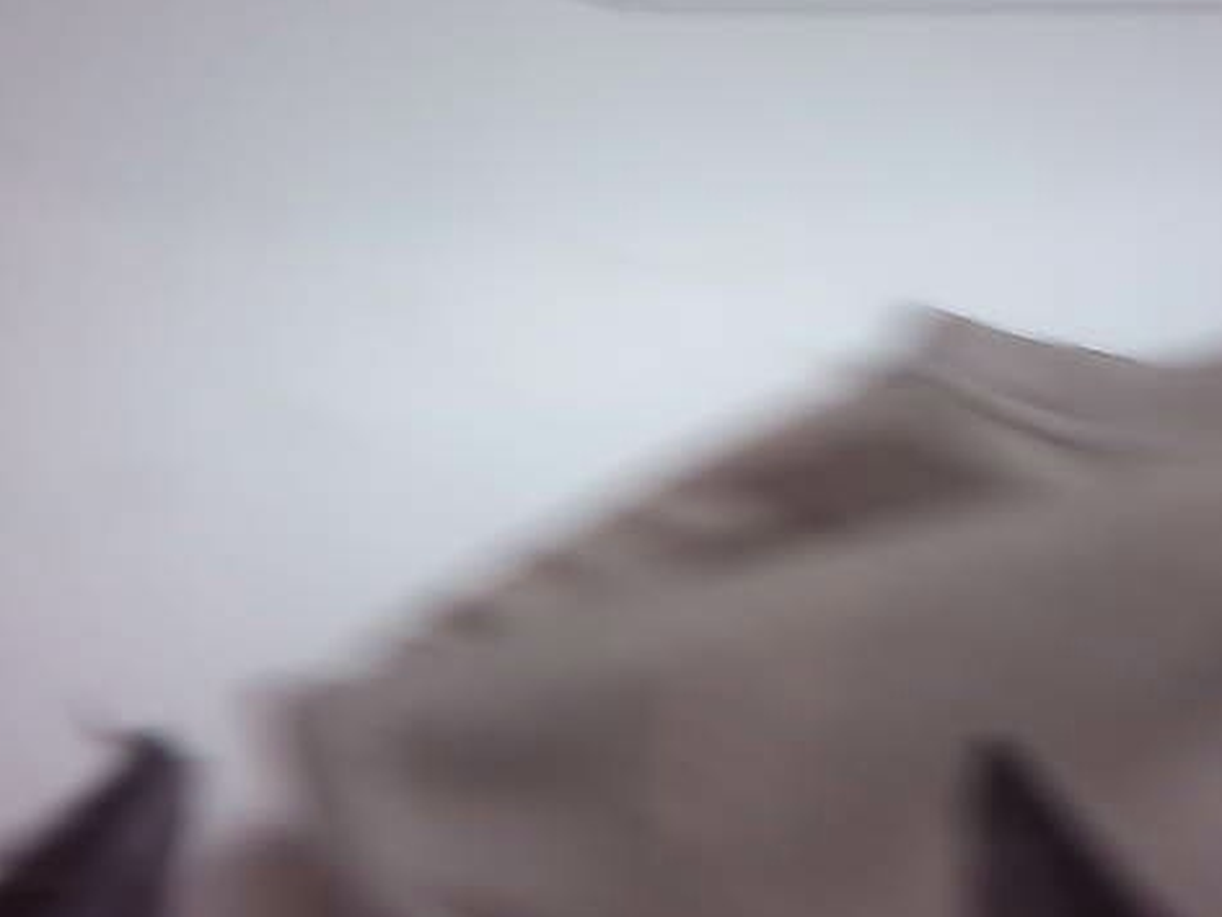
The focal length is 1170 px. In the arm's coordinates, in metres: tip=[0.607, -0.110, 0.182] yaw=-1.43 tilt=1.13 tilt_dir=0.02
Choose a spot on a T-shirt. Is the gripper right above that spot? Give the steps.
T-shirt: at (998, 646)
Spot straight below the gripper: below the picture
Error right in the picture ≈ 0.110 m
Error up in the picture ≈ 0.061 m
Picture right, in the arm's axes = (cos(yaw), sin(yaw)) = (cos(-1.43), sin(-1.43)) = (0.140, -0.990)
Picture up, in the arm's axes = (-sin(yaw), cos(yaw)) = (0.990, 0.140)
Move = error right × picture right + error up × picture up = 0.110 × (0.140, -0.990) + 0.061 × (0.990, 0.140) = (0.076, -0.100) m
Target = tip + move = (0.607, -0.110) + (0.076, -0.100) = (0.683, -0.210) m
Distance to move = √(0.076² + (-0.100)²) = 0.126 m
Lined up (within 0.02 m)? 0.126 ≥ 0.02, so no
